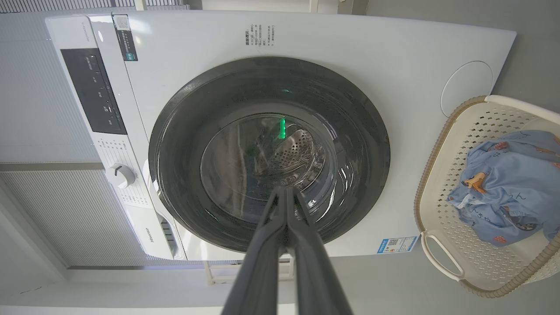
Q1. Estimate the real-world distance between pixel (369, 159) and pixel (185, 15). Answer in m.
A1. 0.377

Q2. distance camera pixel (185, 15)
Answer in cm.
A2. 30.4

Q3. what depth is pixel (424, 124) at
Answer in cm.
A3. 41.3

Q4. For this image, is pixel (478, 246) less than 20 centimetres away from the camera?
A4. No

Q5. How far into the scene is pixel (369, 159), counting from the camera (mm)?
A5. 400

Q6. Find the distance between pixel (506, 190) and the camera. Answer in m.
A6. 0.301

